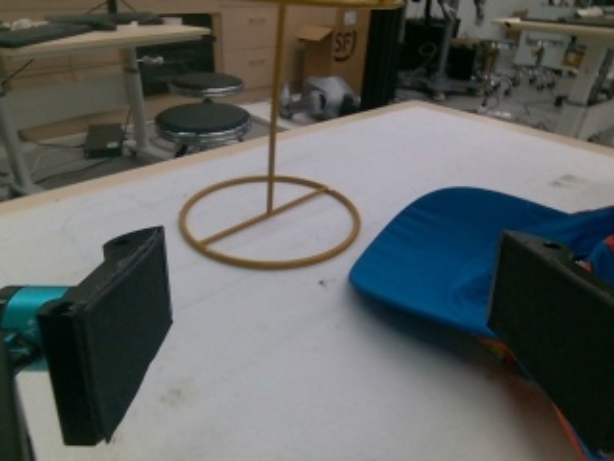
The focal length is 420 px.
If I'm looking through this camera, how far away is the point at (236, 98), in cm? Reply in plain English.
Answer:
Relative to the camera, the point at (236, 98) sits at a depth of 307.2 centimeters.
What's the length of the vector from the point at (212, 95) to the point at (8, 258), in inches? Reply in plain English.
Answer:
A string stretched from the point at (212, 95) to the point at (8, 258) would measure 60.0 inches.
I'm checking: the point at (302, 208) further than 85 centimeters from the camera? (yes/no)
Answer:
No.
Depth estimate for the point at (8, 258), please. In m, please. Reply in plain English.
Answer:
The camera is separated from the point at (8, 258) by 0.303 meters.
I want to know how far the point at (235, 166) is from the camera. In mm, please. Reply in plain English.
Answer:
The distance between the lens and the point at (235, 166) is 471 millimeters.
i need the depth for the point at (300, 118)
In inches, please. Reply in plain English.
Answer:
The distance from the camera to the point at (300, 118) is 105.3 inches.
